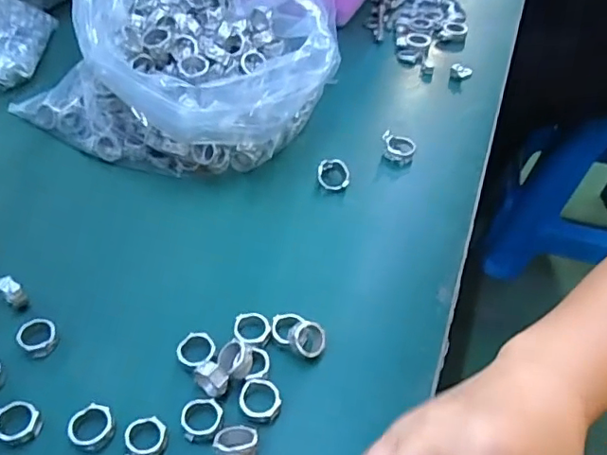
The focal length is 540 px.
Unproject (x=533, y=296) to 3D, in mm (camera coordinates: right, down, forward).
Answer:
(536, 163, 1269)

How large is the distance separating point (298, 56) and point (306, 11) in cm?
6.8

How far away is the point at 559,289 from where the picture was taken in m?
1.294

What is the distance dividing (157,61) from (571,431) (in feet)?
1.141

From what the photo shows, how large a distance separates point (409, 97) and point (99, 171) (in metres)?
0.290

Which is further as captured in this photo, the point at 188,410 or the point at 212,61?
the point at 212,61

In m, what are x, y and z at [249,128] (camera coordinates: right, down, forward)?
(-0.040, -0.073, 0.401)

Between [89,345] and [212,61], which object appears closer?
[89,345]

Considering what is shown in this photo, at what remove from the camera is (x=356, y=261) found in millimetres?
376

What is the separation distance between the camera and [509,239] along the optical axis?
3.894 ft

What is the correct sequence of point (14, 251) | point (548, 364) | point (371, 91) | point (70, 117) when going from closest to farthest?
point (548, 364) < point (14, 251) < point (70, 117) < point (371, 91)

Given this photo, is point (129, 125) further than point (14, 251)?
Yes

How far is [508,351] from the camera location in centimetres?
28.2

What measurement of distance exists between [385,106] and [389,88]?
0.111ft

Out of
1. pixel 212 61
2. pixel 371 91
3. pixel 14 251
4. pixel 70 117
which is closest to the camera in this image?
pixel 14 251

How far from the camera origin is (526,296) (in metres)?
1.265

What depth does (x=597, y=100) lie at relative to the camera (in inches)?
39.47

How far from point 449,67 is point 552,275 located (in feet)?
3.009

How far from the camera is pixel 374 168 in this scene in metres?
0.443

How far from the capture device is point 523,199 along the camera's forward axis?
115.1 centimetres

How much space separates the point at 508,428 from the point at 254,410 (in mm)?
129

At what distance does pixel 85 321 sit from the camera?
0.326 metres

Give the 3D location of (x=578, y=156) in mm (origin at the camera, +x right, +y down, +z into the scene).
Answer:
(519, -133, 1048)
